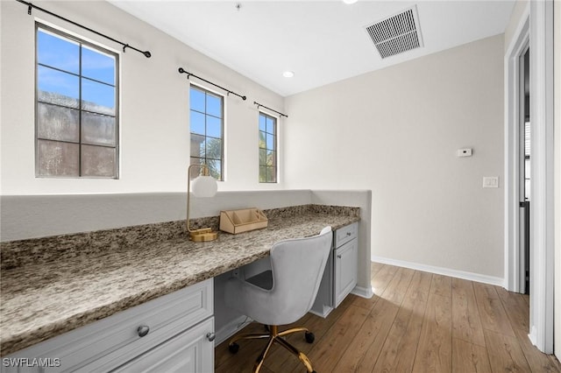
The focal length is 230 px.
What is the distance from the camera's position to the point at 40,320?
54 centimetres

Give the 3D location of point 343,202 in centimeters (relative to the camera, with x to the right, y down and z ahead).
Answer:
(63, 16, 236)

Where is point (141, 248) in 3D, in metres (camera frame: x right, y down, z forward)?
(-0.68, 0.30, 1.15)

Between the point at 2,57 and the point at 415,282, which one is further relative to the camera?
the point at 415,282

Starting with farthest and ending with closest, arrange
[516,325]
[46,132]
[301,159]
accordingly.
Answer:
1. [301,159]
2. [46,132]
3. [516,325]

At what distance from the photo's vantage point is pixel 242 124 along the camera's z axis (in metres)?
3.71

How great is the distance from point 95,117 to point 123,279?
2.26 metres

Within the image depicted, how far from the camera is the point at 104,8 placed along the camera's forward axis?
2.23m

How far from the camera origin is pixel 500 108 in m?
2.45

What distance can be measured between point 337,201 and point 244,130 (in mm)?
2068

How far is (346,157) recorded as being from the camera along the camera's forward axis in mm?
3590

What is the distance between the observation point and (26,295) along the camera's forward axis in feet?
2.17

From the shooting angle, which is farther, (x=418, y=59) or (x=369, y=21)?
(x=418, y=59)

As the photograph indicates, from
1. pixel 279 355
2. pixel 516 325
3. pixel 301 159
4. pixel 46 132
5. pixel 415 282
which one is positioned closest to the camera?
pixel 279 355

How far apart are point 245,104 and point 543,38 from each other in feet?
10.5

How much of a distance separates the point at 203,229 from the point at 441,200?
2748 millimetres

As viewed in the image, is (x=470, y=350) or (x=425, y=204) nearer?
(x=470, y=350)

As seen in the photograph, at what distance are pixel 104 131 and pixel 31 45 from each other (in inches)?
31.4

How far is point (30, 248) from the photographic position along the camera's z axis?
896 millimetres

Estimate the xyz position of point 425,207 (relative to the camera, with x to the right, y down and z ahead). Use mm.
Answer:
(1788, 254, 2891)

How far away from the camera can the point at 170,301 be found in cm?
79

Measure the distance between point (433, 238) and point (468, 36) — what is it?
2294 mm

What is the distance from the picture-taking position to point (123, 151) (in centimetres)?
238
